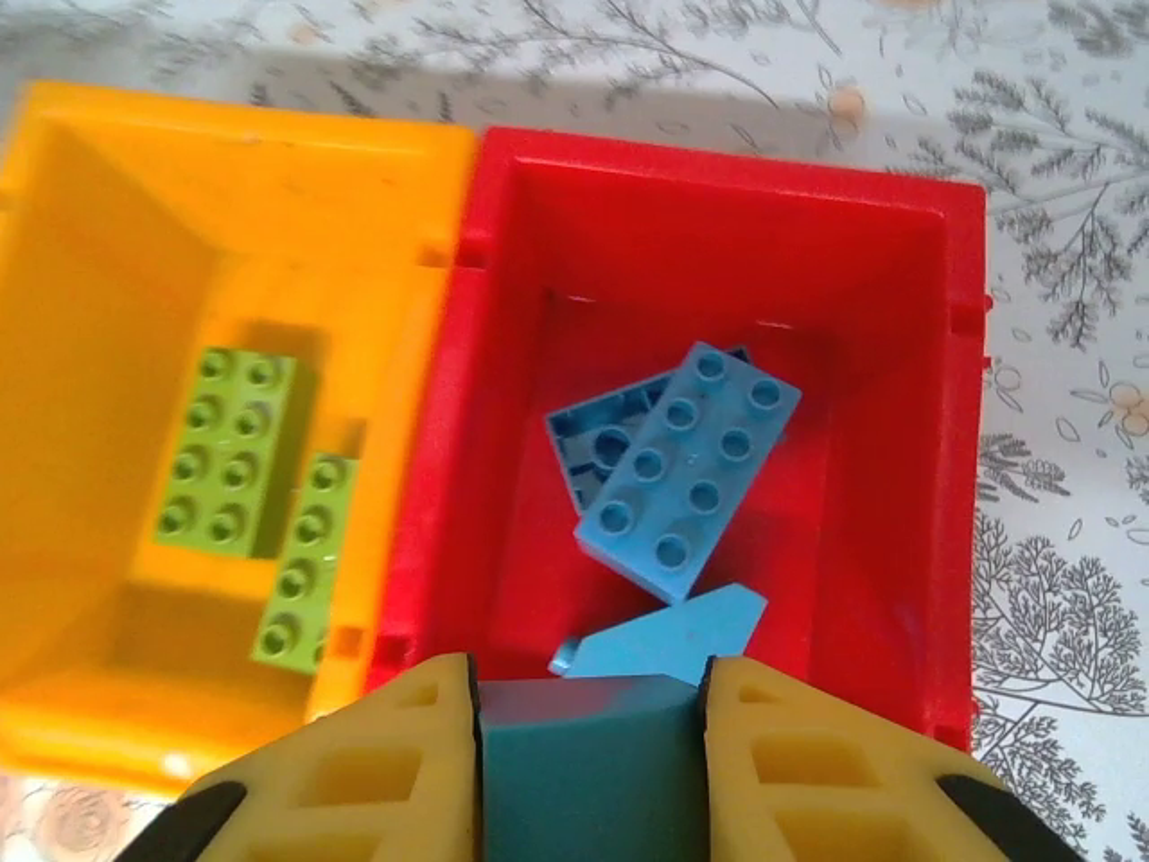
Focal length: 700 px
**Question:** Which way should the wrist shift in the image, right or left, to go from hovering above the blue lego at column 656, row 521 to hovering above the green lego at column 293, row 629? Format: JSON
**Answer:** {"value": "left"}

**Question:** A list of the two items meant to run from left to right was accidentally written right to left. Which item heads that mistaken list, the blue lego at column 656, row 521 or the green lego at column 293, row 629? Format: JSON
**Answer:** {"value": "the blue lego"}

